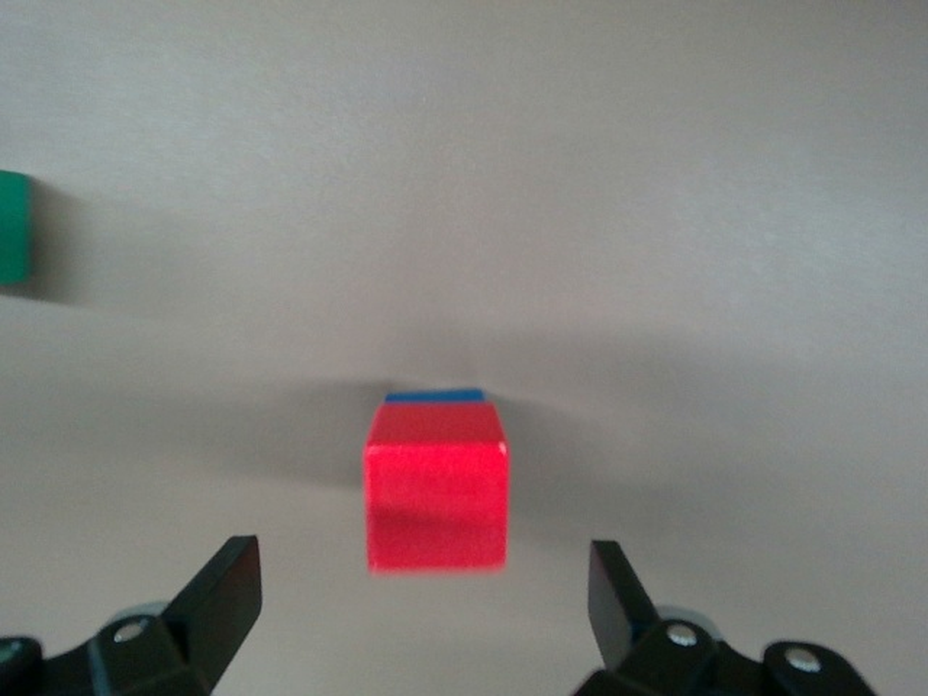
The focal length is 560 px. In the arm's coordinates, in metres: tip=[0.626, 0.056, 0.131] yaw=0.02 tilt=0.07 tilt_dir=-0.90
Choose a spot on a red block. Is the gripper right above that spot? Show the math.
Red block: at (437, 457)
Going straight down, the gripper lands at: (431, 491)
Error right in the picture ≈ 0.002 m
Error up in the picture ≈ 0.013 m
Picture right, in the arm's axes = (cos(yaw), sin(yaw)) = (cos(0.02), sin(0.02)) = (1.000, 0.020)
Picture up, in the arm's axes = (-sin(yaw), cos(yaw)) = (-0.020, 1.000)
Move = error right × picture right + error up × picture up = 0.002 × (1.000, 0.020) + 0.013 × (-0.020, 1.000) = (0.002, 0.013) m
New position = tip + move = (0.626, 0.056) + (0.002, 0.013) = (0.628, 0.069) m
Length of the move = √(0.002² + 0.013²) = 0.013 m
Lined up (within 0.02 m)? 0.013 < 0.02, so yes
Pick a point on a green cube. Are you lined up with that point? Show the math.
Green cube: at (15, 184)
Going straight down, the gripper lands at: (431, 491)
Error right in the picture ≈ -0.181 m
Error up in the picture ≈ 0.119 m
Picture right, in the arm's axes = (cos(yaw), sin(yaw)) = (cos(0.02), sin(0.02)) = (1.000, 0.020)
Picture up, in the arm's axes = (-sin(yaw), cos(yaw)) = (-0.020, 1.000)
Move = error right × picture right + error up × picture up = -0.181 × (1.000, 0.020) + 0.119 × (-0.020, 1.000) = (-0.183, 0.115) m
New position = tip + move = (0.626, 0.056) + (-0.183, 0.115) = (0.443, 0.171) m
Length of the move = √((-0.183)² + 0.115²) = 0.216 m
Lined up (within 0.02 m)? 0.216 ≥ 0.02, so no
